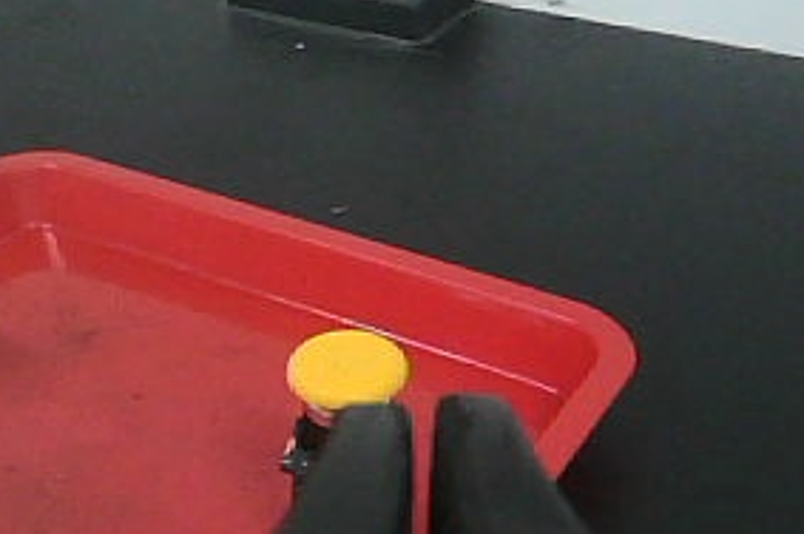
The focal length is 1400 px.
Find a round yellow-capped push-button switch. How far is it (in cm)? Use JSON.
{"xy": [348, 367], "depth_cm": 44.7}
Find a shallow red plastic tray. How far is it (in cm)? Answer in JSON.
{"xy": [52, 518], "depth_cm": 49.1}
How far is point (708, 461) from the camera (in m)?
0.532
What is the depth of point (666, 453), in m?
0.535
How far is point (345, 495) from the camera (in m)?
0.098
